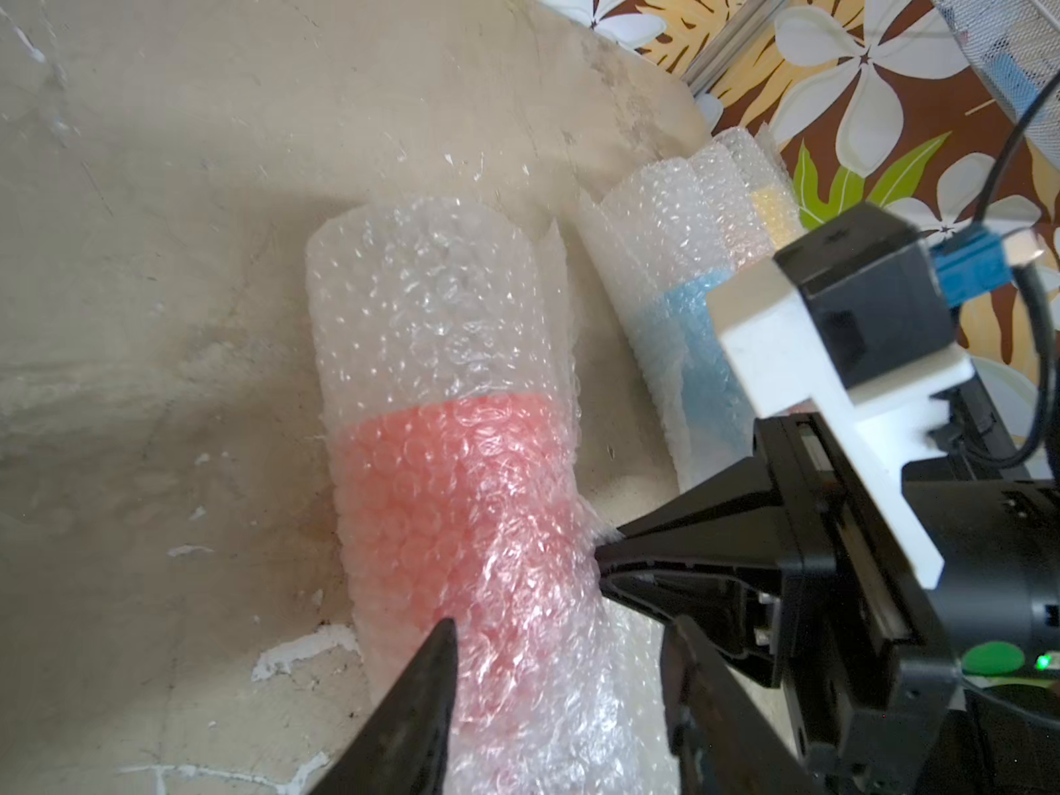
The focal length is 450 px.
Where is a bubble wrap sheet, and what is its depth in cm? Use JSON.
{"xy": [469, 528], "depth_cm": 14.4}
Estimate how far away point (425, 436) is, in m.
0.148
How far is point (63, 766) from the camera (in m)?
0.132
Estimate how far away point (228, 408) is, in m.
0.187
